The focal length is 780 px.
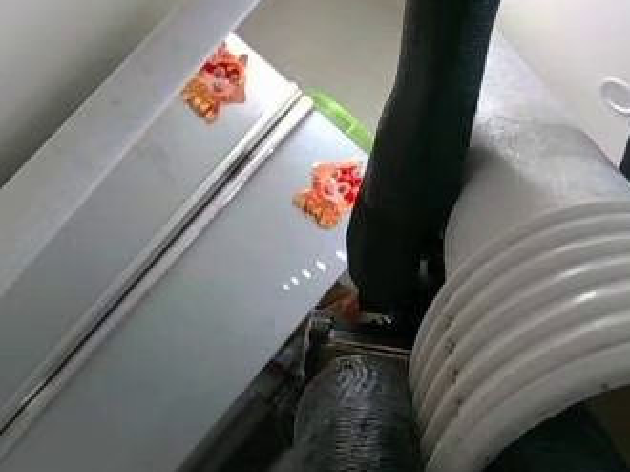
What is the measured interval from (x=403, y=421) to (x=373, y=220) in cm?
7.8

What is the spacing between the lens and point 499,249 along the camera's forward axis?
77mm

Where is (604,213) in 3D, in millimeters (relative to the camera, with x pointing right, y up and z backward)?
(29, 2, -76)

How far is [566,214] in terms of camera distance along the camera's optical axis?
0.252 ft

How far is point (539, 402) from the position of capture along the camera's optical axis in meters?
0.060

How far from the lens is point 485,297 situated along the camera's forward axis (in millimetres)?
73

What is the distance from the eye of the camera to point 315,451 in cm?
6.3

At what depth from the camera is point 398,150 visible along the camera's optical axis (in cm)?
13.9

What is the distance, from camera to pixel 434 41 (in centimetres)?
13.3

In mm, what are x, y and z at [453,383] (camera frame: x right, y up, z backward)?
(13, -13, -69)

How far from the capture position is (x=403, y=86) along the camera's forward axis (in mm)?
137

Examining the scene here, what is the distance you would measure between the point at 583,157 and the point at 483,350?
0.263ft

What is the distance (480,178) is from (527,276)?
0.065 m

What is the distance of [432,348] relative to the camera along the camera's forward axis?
7.7 cm

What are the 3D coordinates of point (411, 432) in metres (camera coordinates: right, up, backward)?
(0.009, -0.017, -0.067)
